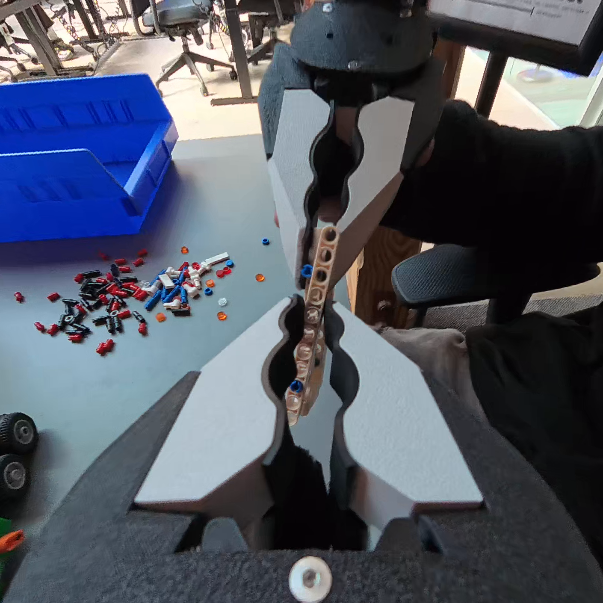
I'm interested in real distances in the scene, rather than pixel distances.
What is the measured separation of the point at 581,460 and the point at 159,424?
303 millimetres

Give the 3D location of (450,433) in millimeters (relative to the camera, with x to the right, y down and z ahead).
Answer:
(34, 31, 73)

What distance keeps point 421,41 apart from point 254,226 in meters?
0.268

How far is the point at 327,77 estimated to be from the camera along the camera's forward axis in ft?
0.617

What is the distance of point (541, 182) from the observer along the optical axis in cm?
30.5

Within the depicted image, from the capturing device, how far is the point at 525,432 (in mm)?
281

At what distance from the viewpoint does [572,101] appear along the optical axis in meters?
2.374

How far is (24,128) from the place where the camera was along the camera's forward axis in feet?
1.750

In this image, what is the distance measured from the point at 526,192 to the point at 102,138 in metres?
0.551

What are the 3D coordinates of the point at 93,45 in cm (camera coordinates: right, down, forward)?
(-226.2, -273.0, 428.1)

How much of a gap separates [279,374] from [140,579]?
0.196 feet

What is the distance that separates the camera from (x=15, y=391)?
0.289 m

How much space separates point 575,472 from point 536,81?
3.350 m

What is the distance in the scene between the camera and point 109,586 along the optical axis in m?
0.049

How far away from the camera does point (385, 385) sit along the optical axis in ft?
0.290

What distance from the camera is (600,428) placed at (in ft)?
0.845

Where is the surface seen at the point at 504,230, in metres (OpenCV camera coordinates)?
(0.195, -0.063, 0.330)

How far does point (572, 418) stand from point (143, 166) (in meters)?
0.505
